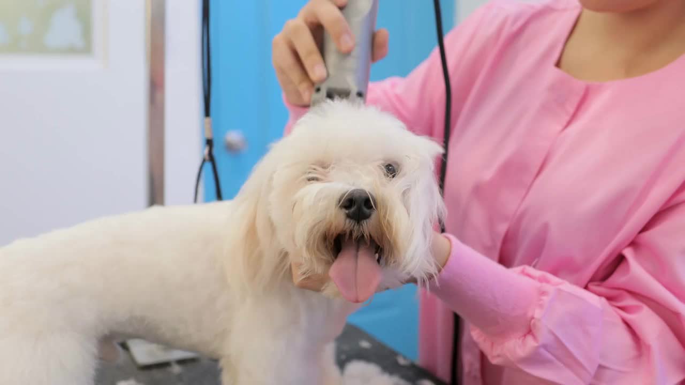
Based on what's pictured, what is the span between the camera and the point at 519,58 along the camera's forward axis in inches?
37.9

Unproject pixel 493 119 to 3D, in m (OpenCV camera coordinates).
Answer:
(0.24, -0.12, 0.94)

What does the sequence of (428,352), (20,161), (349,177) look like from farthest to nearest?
(20,161) → (428,352) → (349,177)

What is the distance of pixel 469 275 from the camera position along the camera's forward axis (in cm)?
72

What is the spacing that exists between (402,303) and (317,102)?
6.09ft

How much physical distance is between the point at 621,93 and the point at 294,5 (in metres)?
1.47

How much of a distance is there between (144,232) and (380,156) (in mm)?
347

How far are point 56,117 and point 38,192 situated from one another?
0.23 m

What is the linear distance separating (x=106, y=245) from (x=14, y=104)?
114cm

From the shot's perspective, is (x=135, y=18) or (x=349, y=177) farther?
(x=135, y=18)

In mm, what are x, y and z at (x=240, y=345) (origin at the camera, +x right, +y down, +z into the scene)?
(-135, 202, 786)

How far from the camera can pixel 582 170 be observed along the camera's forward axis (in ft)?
2.66

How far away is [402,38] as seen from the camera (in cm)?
231

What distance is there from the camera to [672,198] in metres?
0.76

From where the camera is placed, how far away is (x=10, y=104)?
1.67 m

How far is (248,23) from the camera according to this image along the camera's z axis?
202cm

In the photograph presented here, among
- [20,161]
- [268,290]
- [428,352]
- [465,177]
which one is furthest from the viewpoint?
[20,161]

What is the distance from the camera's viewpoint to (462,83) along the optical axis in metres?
1.01

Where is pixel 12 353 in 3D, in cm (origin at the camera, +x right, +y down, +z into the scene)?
(-40, 19, 71)

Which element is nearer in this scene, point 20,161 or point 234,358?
point 234,358

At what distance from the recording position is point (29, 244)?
0.78 metres

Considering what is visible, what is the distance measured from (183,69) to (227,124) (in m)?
0.25

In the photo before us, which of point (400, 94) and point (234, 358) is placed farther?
point (400, 94)
